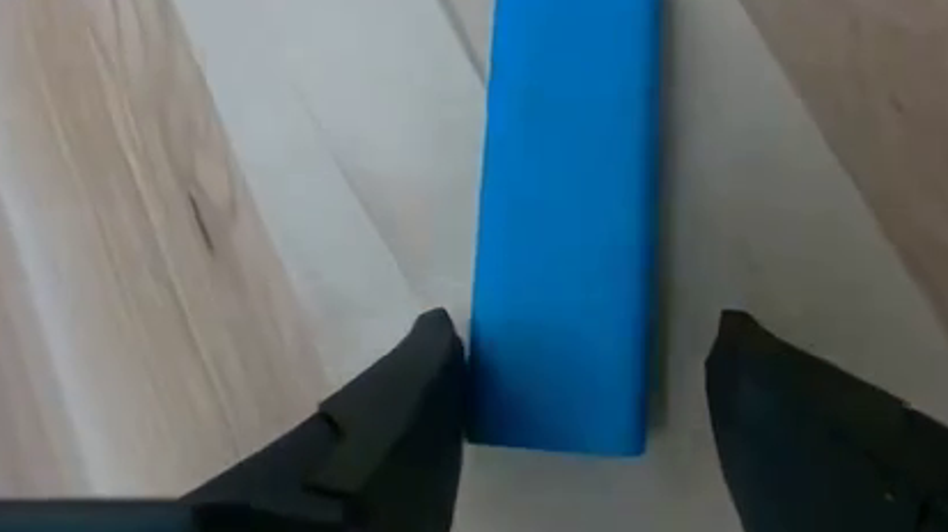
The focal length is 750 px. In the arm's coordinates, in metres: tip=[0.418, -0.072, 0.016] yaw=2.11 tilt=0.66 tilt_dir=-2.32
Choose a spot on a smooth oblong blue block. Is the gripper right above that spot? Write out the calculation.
Smooth oblong blue block: at (568, 182)
Spot straight below the gripper: (582, 354)
Gap right in the image ≈ -0.001 m
Gap up in the image ≈ 0.022 m
Image right, in the arm's axes = (cos(yaw), sin(yaw)) = (cos(2.11), sin(2.11)) = (-0.513, 0.858)
Image up, in the arm's axes = (-sin(yaw), cos(yaw)) = (-0.858, -0.513)
Move = gap right × image right + gap up × image up = -0.001 × (-0.513, 0.858) + 0.022 × (-0.858, -0.513) = (-0.018, -0.012) m
New position = tip + move = (0.418, -0.072) + (-0.018, -0.012) = (0.400, -0.084) m
Length of the move = √((-0.018)² + (-0.012)²) = 0.022 m
Lined up (within 0.02 m)? 0.022 ≥ 0.02, so no
